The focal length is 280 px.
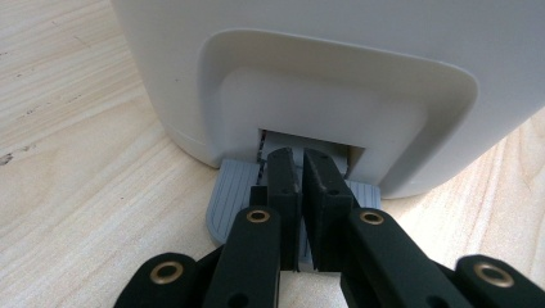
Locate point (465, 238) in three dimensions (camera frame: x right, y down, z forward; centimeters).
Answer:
(8.4, 3.7, 12.0)

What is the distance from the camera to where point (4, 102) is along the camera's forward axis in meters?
0.144

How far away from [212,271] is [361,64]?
0.062 meters

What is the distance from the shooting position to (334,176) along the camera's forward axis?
0.080 m

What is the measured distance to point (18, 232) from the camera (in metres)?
0.106

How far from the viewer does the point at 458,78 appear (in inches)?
2.68

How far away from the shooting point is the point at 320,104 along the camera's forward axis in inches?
3.57

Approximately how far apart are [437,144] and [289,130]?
0.160ft

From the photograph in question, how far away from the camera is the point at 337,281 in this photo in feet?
0.321

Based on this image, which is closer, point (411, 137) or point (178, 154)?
point (411, 137)

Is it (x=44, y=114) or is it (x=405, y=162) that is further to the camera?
(x=44, y=114)

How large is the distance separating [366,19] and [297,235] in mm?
55

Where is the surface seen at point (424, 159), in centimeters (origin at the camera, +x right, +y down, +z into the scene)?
(5.3, 0.2, 9.8)

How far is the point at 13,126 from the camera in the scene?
0.135 meters

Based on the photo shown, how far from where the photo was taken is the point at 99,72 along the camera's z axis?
0.539 feet

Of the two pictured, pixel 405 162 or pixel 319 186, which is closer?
pixel 319 186

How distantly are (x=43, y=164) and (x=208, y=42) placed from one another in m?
0.108
